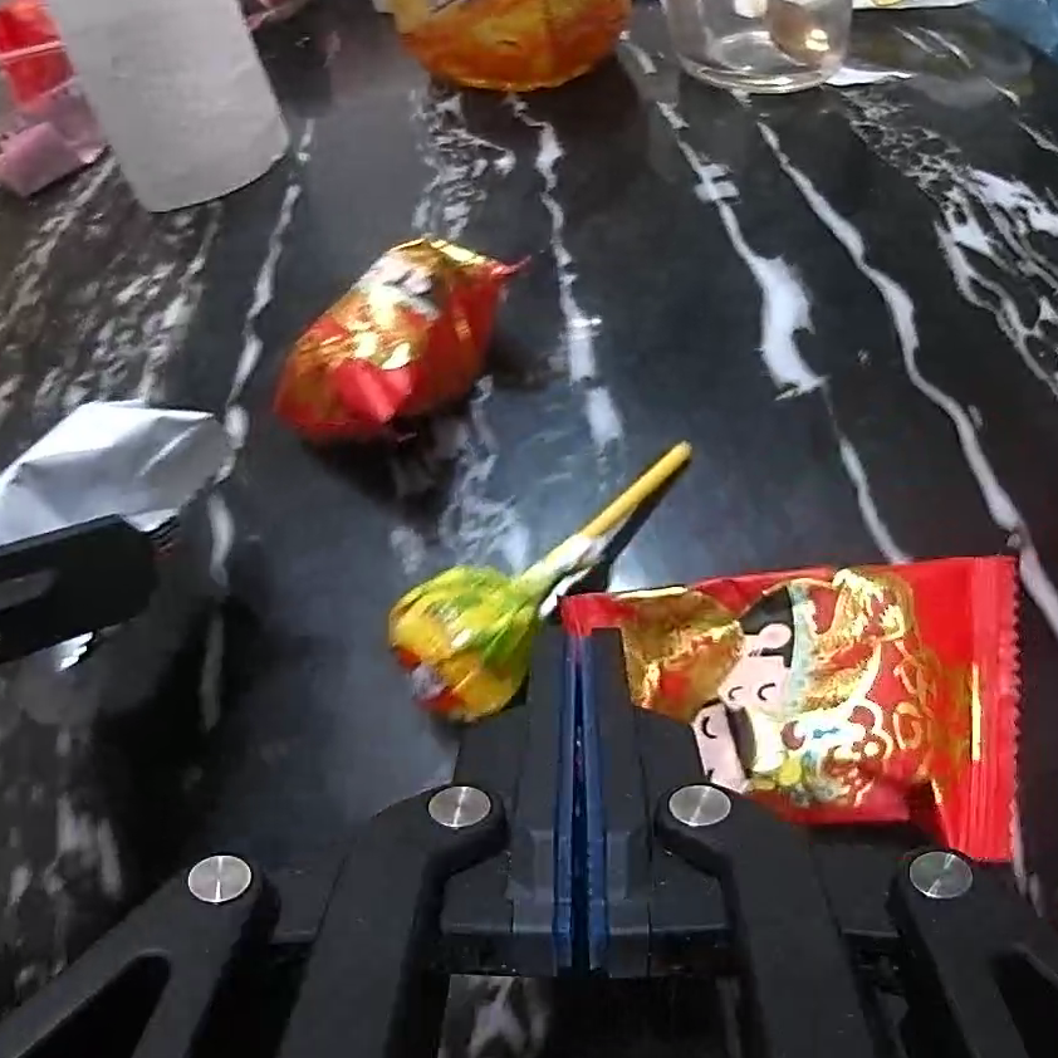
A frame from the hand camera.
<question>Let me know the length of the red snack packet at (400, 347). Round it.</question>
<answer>6 centimeters end to end.</answer>
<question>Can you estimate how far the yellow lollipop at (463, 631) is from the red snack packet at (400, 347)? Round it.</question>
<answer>Around 7 centimeters.</answer>
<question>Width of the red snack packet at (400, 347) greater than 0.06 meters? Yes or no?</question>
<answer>No</answer>
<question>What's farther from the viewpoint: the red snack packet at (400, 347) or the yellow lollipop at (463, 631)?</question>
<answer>Looks like the red snack packet.</answer>
